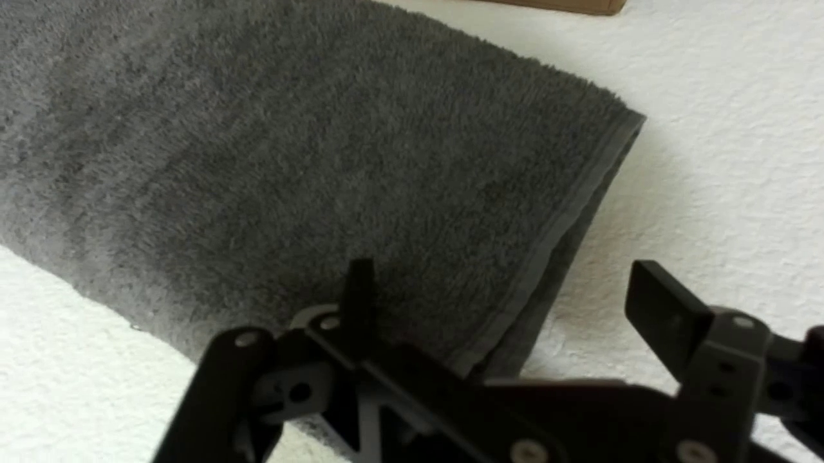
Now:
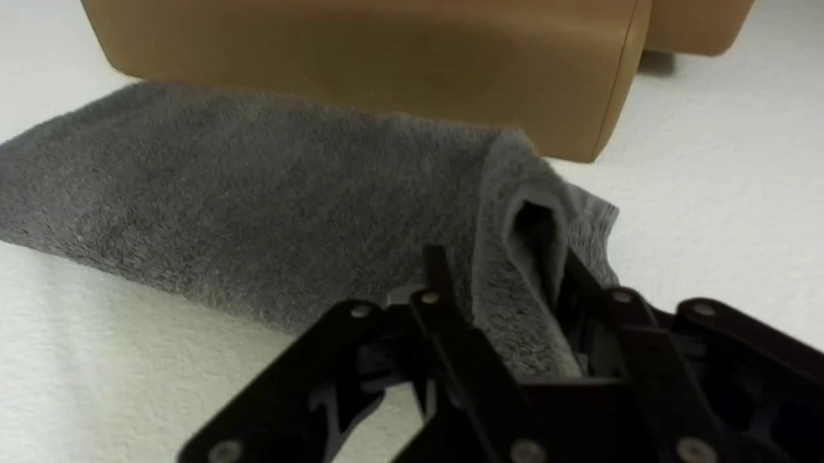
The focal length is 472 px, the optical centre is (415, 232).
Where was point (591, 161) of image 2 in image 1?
[613, 11]
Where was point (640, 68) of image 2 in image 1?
out of view
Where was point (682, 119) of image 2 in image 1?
out of view
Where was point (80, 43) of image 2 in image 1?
out of view
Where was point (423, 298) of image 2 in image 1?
on the gripper
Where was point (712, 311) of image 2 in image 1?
on the gripper
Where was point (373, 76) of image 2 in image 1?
out of view
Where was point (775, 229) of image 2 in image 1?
out of view
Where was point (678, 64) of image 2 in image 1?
out of view
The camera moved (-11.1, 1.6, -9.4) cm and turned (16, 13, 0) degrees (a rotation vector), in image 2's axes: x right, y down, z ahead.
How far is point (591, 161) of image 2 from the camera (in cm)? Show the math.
Same point in image 1: (613, 11)
Lens distortion: small
Without the rotation = (613, 11) rotated by (-16, -13, 0) degrees = (485, 165)
Shift in x = 485 − 591 = -106 px
Pixels from centre = 485 − 415 = 70 px
Depth = (focal length × move right − pixels from centre × move ahead) ÷ shift = (472 × (-11.1) − 70 × (-9.4)) ÷ (-106) = (-5239.2 − (-658)) ÷ (-106) = -4581.2 ÷ (-106) = 43.2 cm
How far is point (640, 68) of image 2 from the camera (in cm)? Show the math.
Same point in image 1: out of view, so can't triangulate
Depth ≈ 56.1 cm
